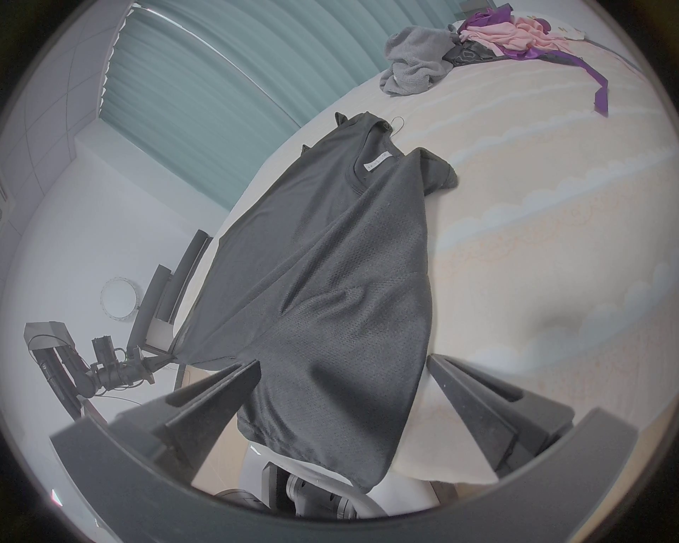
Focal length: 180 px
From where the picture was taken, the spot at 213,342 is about 223 millimetres away.
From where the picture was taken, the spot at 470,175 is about 108 millimetres away.
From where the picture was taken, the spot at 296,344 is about 124 millimetres away.
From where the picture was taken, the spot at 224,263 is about 415 millimetres away.
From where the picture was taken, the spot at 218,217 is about 2222 millimetres away.
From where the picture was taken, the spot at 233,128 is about 1315 millimetres away.
